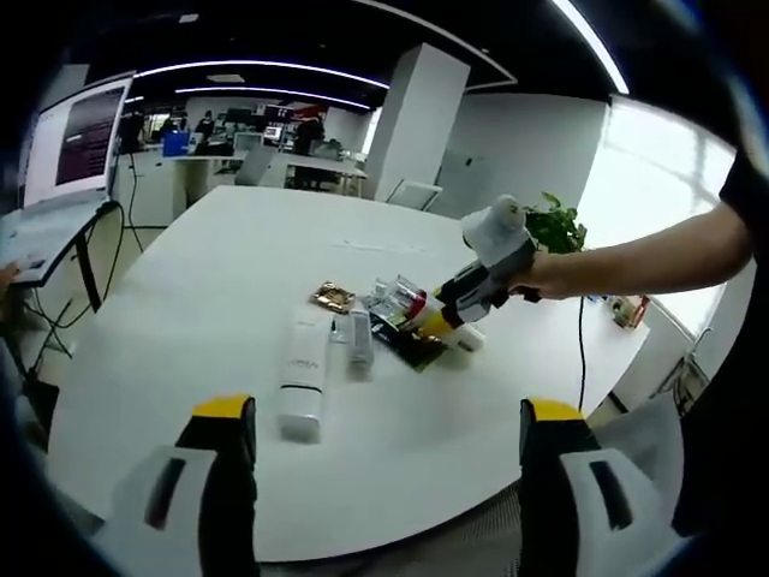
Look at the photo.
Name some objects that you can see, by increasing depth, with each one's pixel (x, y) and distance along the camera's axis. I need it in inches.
- small white tube: [361, 344]; 11.6 in
- black packet: [417, 351]; 13.8 in
- small white tube: [468, 338]; 13.9 in
- gold foil packet: [329, 296]; 16.0 in
- green potted plant: [555, 228]; 33.1 in
- gray chair: [409, 194]; 53.8 in
- gray chair: [258, 158]; 67.4 in
- computer monitor: [272, 113]; 143.9 in
- computer monitor: [274, 132]; 151.3 in
- computer monitor: [240, 116]; 152.4 in

